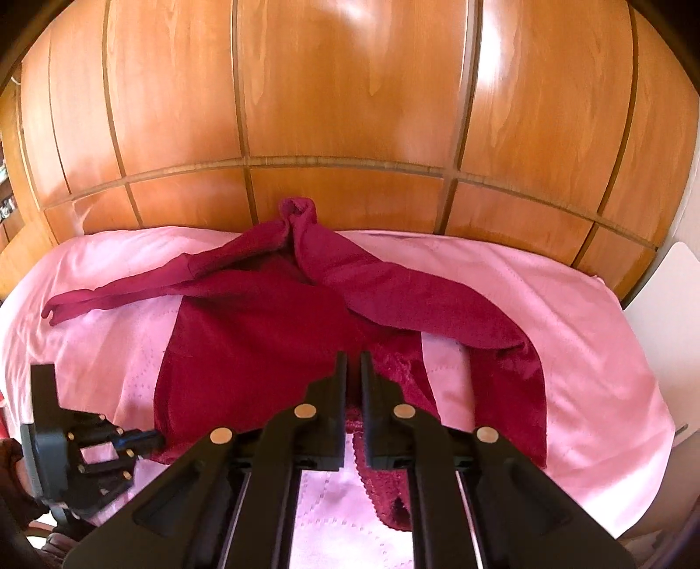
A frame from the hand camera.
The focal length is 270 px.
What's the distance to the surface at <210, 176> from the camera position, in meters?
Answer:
0.460 m.
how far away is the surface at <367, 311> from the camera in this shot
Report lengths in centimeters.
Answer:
31.3 cm.
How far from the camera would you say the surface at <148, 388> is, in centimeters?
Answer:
24.4 cm.
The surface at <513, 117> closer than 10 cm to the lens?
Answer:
No.
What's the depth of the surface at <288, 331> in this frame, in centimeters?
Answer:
29.5 cm.
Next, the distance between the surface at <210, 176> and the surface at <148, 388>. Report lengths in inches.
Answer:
16.4 in.
